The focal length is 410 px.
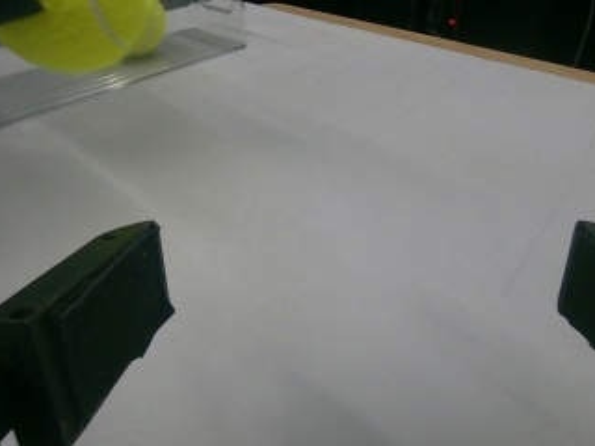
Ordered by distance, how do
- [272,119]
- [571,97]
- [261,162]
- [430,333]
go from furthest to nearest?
[571,97] → [272,119] → [261,162] → [430,333]

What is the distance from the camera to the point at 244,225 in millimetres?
205

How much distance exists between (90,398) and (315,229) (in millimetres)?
143

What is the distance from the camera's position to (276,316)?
0.533ft

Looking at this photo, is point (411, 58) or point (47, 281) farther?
point (411, 58)

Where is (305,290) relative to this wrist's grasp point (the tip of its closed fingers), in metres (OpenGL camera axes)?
(-0.014, -0.022, -0.060)

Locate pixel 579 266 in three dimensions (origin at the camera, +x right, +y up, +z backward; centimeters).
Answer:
(6.0, -0.9, -8.1)

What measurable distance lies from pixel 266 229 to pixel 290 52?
0.853 feet

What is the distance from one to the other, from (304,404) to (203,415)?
0.03m

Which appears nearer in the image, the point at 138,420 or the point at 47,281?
the point at 47,281

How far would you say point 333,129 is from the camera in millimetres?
279

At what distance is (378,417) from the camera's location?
0.13 m

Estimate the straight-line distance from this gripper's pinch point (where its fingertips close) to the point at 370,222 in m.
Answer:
0.10

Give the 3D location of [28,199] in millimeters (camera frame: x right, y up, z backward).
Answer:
(-143, 12, -226)

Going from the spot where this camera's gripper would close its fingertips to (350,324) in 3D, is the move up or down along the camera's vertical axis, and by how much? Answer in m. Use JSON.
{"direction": "down", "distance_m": 0.034}

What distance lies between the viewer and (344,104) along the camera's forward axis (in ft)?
1.01

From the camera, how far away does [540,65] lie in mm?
383

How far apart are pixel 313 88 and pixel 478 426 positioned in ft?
0.91

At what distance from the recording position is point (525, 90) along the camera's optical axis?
12.81 inches

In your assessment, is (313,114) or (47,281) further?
(313,114)

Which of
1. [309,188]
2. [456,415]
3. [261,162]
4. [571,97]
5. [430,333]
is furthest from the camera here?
[571,97]

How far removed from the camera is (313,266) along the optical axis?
0.18 meters

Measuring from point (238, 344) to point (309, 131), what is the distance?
167 millimetres

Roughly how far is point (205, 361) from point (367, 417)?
0.06 meters

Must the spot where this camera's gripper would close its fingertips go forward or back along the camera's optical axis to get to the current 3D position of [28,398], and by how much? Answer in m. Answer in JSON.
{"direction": "back", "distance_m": 0.051}

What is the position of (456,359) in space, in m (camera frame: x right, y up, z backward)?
(0.059, -0.050, -0.144)

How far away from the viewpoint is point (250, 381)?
14.2 centimetres
